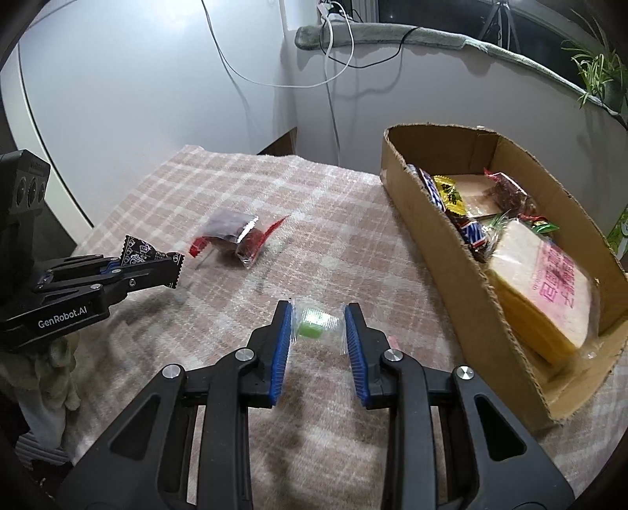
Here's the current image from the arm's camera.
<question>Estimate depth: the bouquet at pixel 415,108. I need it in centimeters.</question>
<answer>bouquet not visible</answer>
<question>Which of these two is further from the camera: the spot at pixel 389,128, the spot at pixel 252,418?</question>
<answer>spot at pixel 389,128</answer>
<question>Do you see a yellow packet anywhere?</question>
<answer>yep</answer>
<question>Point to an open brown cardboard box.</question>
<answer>443,232</answer>
